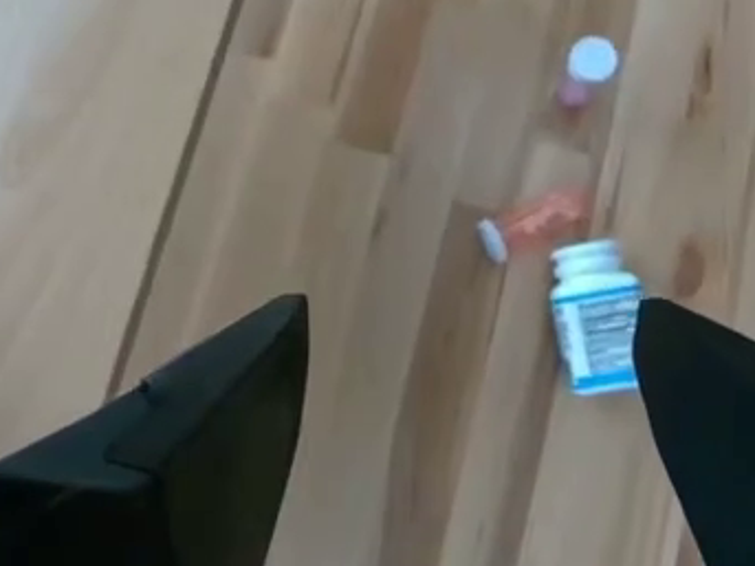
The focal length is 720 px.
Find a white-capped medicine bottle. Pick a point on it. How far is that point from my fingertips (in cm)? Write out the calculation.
Where the fingertips would meet: at (486, 332), depth ≈ 11.0 cm
White-capped medicine bottle: at (595, 298), depth ≈ 39.7 cm
Ahead = object depth − fingertip depth = 39.7 − 11.0 = 28.7 cm
Right of the fingertips ≈ 8.7 cm
Down from the fingertips ≈ 3.1 cm
Straight-line distance = √(ahead² + right² + down²) = √(28.7² + 8.7² + 3.1²) = 30.1 cm
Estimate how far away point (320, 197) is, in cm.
45.0
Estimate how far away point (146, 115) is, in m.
0.31
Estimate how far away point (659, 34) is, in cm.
46.4
